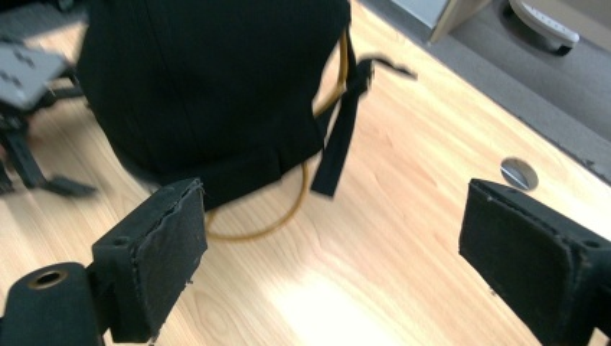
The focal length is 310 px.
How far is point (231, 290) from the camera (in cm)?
29.1
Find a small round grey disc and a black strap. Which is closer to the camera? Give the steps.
Small round grey disc: pixel (519, 173), depth: about 40.1 cm
Black strap: pixel (343, 136), depth: about 20.1 cm
Compare the depths: 20.1 < 40.1
Answer: black strap
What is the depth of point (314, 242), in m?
0.323
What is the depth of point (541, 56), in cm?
153.1
